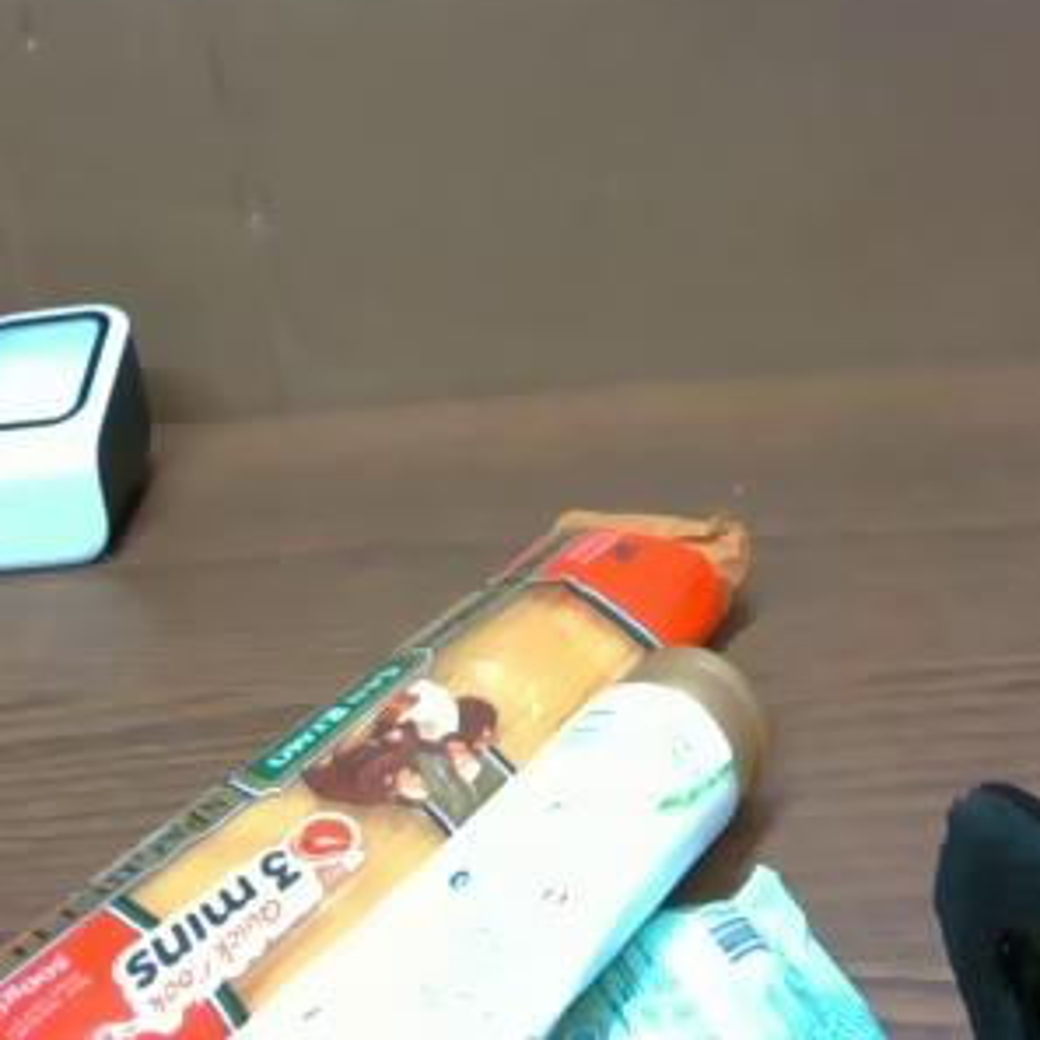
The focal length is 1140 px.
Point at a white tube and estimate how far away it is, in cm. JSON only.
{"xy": [442, 985], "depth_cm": 24.2}
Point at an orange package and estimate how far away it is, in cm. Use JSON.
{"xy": [169, 947], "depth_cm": 27.1}
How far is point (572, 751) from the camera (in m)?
0.302
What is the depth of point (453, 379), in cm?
64.7
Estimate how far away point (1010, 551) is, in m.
0.429
